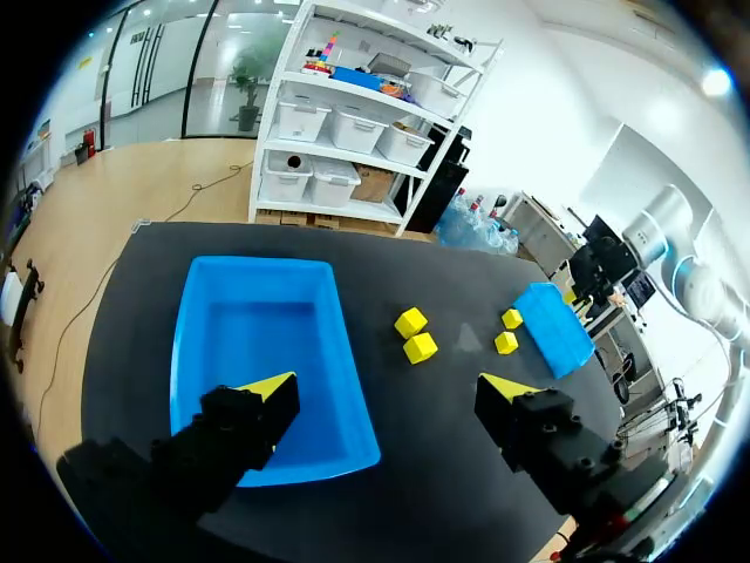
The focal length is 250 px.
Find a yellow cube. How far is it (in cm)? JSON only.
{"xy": [420, 346], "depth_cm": 31.8}
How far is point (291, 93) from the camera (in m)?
1.206
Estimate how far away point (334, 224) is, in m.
1.627
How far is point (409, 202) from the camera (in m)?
1.767
